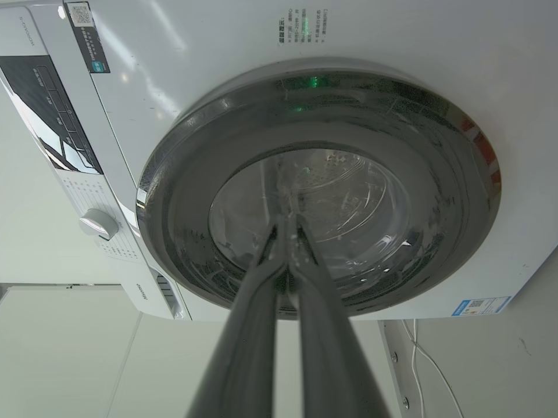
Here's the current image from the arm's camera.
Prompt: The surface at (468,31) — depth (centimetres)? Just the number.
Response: 27.8

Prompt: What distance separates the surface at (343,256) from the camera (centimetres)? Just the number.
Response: 54.0

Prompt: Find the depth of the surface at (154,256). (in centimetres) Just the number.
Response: 42.6

